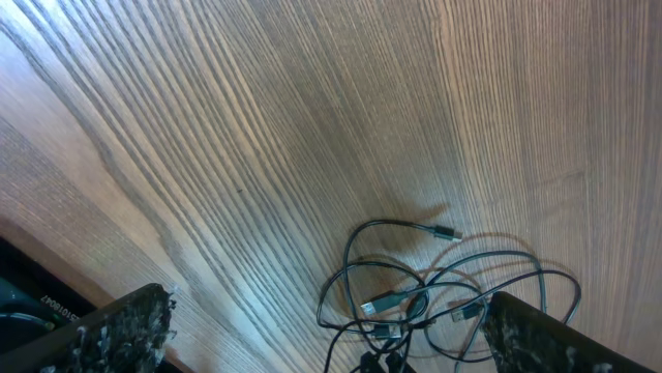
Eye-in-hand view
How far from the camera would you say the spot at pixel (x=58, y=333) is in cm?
6 centimeters
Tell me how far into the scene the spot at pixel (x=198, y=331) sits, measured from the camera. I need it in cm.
35 centimeters
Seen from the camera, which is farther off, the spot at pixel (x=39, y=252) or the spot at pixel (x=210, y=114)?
The spot at pixel (x=39, y=252)
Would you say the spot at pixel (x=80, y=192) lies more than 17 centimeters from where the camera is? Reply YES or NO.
YES
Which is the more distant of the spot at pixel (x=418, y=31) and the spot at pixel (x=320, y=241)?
The spot at pixel (x=320, y=241)
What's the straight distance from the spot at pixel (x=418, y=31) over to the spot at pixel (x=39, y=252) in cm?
34 centimeters
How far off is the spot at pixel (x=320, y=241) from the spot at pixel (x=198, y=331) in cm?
17 centimeters
